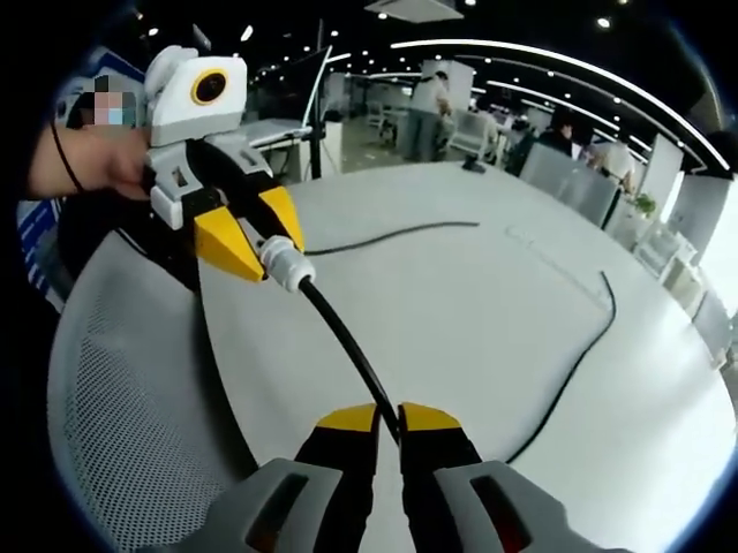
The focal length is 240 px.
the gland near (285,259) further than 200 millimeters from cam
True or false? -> False
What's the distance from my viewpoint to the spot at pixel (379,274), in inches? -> It's 13.7 inches away.
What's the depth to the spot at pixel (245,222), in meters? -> I'd say 0.433 meters.
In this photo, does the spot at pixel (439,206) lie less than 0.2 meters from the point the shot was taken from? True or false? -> False
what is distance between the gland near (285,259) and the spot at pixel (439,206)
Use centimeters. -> I get 49.6 centimeters.
